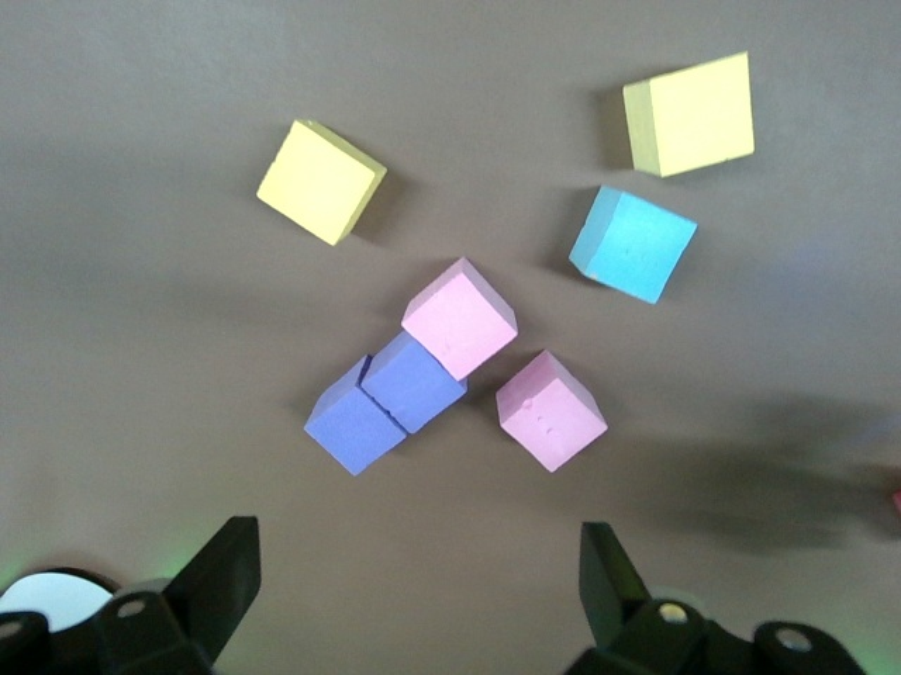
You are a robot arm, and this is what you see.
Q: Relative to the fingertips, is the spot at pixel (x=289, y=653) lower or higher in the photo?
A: lower
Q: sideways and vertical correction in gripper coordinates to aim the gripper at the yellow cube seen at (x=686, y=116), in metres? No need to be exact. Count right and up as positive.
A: 0.16, 0.19
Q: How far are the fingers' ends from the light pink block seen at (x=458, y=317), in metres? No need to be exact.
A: 0.25
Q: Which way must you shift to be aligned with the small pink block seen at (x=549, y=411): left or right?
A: right
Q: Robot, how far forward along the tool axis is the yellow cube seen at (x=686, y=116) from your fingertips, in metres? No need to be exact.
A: 0.20
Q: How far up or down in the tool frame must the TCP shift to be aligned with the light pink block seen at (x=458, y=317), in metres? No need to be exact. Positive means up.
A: 0.06
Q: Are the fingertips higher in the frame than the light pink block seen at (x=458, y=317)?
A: no
